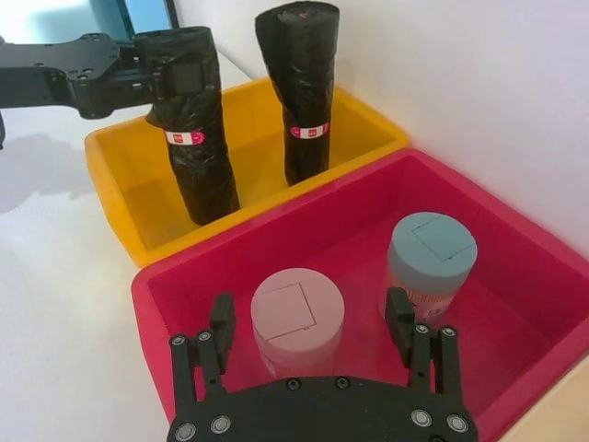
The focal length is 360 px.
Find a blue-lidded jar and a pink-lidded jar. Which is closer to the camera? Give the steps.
Blue-lidded jar: at (432, 253), depth ≈ 20.4 cm
Pink-lidded jar: at (296, 318), depth ≈ 18.1 cm
Depths: 18.1 < 20.4
Closer: pink-lidded jar
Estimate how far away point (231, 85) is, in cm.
50.1
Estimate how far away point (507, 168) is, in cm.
24.8
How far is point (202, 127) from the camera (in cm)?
26.4
